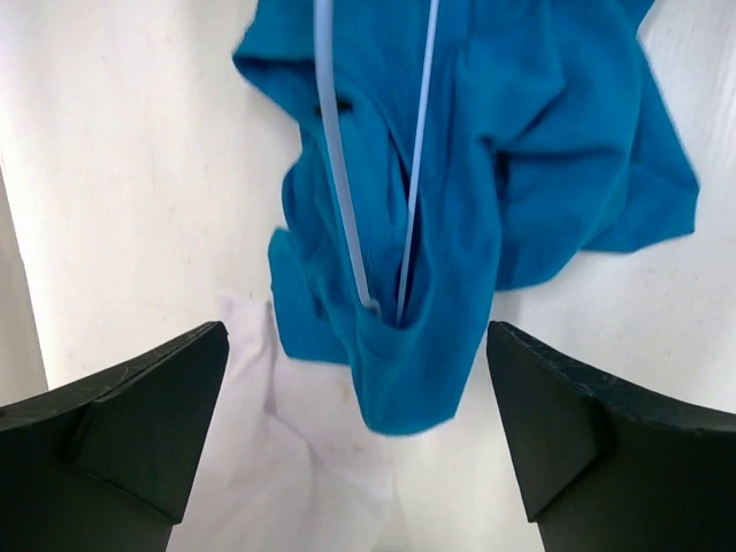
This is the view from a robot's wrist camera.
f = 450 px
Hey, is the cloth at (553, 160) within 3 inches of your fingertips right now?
nope

